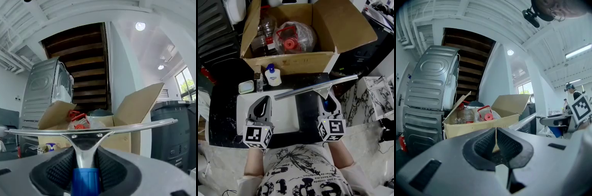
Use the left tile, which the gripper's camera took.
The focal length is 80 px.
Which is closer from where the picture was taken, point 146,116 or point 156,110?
point 146,116

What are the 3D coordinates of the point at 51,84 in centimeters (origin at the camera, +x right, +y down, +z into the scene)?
(-50.8, -16.1, 76.0)

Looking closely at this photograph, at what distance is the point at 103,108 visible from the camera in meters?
2.38

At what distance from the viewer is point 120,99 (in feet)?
4.05

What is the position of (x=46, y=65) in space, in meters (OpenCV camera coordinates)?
(-0.649, -0.454, 0.853)

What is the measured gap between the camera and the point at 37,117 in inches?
25.56

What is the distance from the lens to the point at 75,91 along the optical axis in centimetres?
216.1

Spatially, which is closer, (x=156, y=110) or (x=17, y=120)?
(x=156, y=110)

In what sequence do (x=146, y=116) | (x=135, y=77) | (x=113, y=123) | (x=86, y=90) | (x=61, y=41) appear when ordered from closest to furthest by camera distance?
(x=146, y=116) < (x=135, y=77) < (x=113, y=123) < (x=61, y=41) < (x=86, y=90)

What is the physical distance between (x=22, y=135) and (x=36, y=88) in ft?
2.01

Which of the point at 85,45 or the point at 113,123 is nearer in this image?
the point at 113,123

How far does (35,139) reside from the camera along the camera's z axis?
0.56 meters

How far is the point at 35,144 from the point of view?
54.5cm

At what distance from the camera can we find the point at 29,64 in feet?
5.02

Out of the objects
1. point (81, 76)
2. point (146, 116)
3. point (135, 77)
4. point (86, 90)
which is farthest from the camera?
point (86, 90)

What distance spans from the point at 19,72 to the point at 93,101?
2.37 meters

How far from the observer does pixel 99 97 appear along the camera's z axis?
89.62 inches

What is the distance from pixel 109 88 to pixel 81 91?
891 mm

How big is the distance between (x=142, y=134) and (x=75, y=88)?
1861mm

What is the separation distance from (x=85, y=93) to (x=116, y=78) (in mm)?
1008

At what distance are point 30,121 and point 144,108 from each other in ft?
3.39

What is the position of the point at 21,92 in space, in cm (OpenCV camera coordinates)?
(-235.1, -26.5, 173.2)

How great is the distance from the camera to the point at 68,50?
4.808 ft
